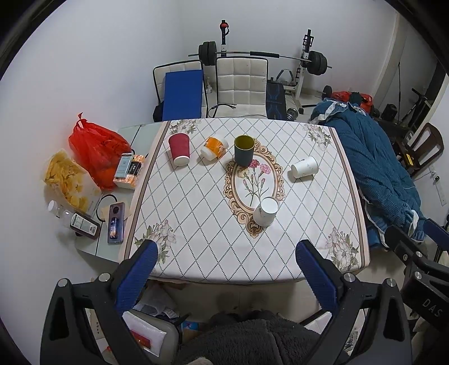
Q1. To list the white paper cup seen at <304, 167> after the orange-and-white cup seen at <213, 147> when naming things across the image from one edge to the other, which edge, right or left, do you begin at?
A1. left

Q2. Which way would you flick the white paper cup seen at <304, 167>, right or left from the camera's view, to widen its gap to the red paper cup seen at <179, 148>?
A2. right

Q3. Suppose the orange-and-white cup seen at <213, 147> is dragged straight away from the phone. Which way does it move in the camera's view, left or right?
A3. right

